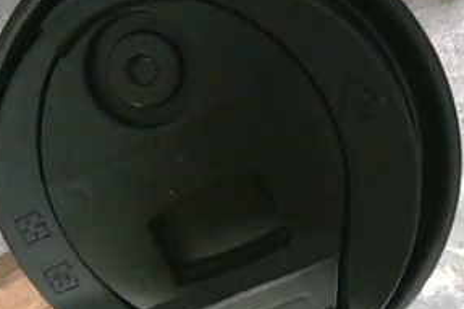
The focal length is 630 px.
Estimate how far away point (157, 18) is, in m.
0.097
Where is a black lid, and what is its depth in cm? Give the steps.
Location: (220, 154)
Edges: (39, 288), (403, 5)
Apparent size = √((403 - 39)² + (288 - 5)²) = 461 px
Real size ≈ 7.8 cm
Depth = focal length × real size / apparent size = 630 × 7.8 / 461 = 10.7 cm
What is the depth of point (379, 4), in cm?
10.1
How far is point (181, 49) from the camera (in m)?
0.098
